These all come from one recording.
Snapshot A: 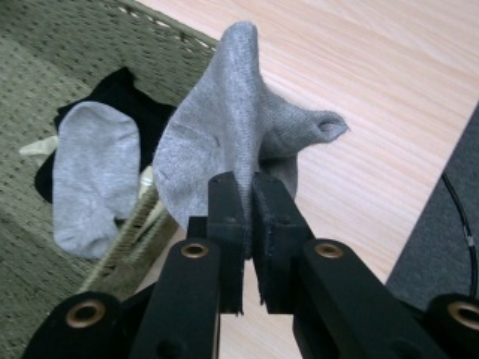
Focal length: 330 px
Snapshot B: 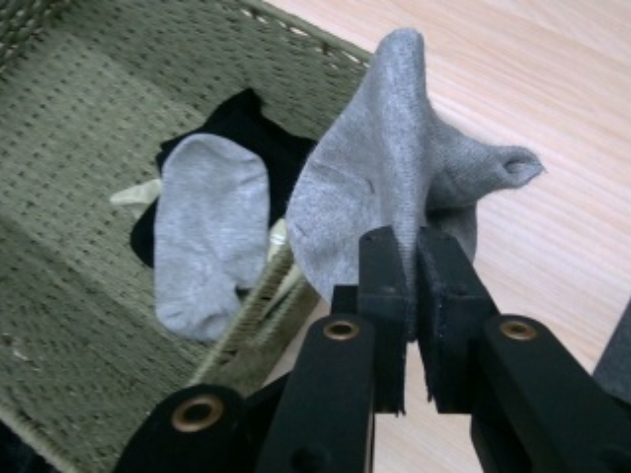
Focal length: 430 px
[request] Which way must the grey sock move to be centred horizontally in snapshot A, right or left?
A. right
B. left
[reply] A.
